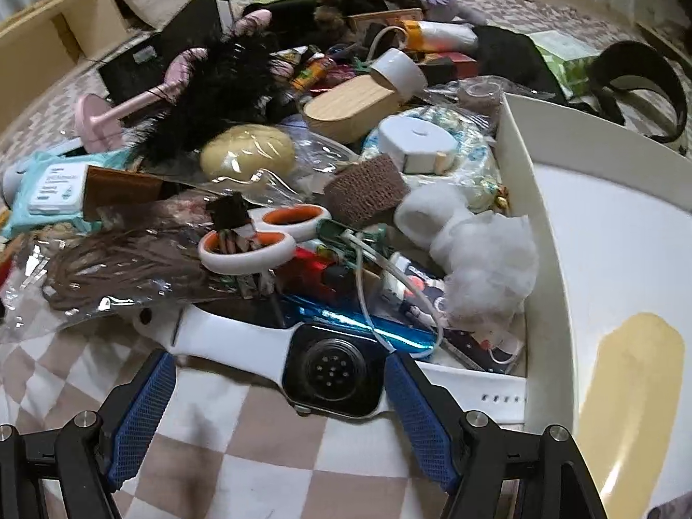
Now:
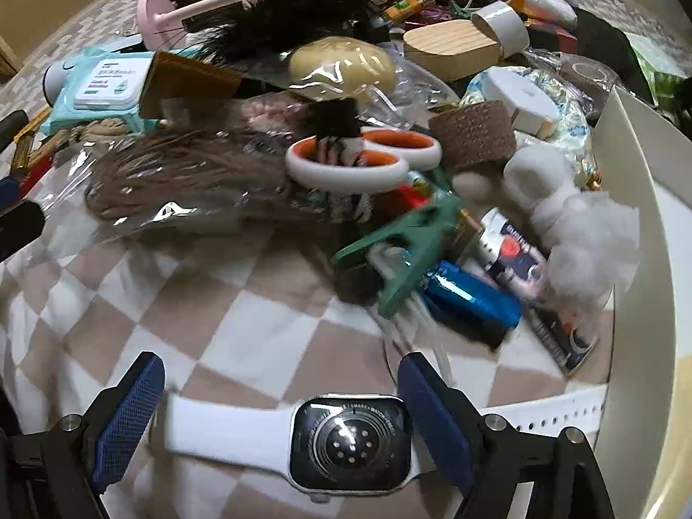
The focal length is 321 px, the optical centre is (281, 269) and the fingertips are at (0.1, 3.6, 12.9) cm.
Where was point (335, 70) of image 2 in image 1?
[234, 162]
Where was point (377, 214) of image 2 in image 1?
[286, 283]
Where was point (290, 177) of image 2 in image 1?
[203, 266]
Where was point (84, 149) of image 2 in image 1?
[38, 248]
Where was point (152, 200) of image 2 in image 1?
[97, 294]
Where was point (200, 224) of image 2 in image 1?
[137, 311]
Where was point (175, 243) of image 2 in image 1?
[125, 333]
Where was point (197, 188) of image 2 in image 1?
[133, 282]
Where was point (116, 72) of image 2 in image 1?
[62, 178]
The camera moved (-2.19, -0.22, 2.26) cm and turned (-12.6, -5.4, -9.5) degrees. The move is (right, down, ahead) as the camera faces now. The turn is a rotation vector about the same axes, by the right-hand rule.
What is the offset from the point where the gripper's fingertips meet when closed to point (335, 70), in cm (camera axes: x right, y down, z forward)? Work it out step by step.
Same point in image 1: (234, 162)
Lens distortion: too large to triangulate
Depth by eye ≈ 13.0 cm
Right of the camera ≈ 2.6 cm
Down from the camera ≈ -9.4 cm
From the fingertips = (right, down, depth) - fingertips = (2.6, -9.4, 13.0) - (0.1, 3.6, 12.9) = (2.5, -13.0, 0.1) cm
If I closed now, would that point be between the fingertips? no
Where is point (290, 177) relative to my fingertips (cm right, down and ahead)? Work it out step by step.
Same point in image 1: (203, 266)
Lens distortion: small
With the camera's turn undone = (203, 266) rotated by (12.6, 5.4, 9.5) degrees = (240, 184)
Disparity in x = 240 - 290 = -50 px
Pixels from centre = 240 - 281 = -41 px
Depth = (focal length · move right - pixels from centre · move ahead) / disparity = (321 · (-2.19) - (-41) · 2.26) / (-50) = (-702.99 - (-92.66)) / (-50) = -610.33 / (-50) = 12.2 cm
Right of the camera = (x - centre x) · depth / focal length = (290 - 281) · 12.2 / 321 = 0.3 cm
Down from the camera = (y - centre y) · depth / focal length = (177 - 269) · 12.2 / 321 = -3.5 cm
From the fingertips = (right, down, depth) - fingertips = (0.3, -3.5, 12.2) - (0.1, 3.6, 12.9) = (0.2, -7.1, -0.7) cm
If I closed now, would that point be between the fingertips? no
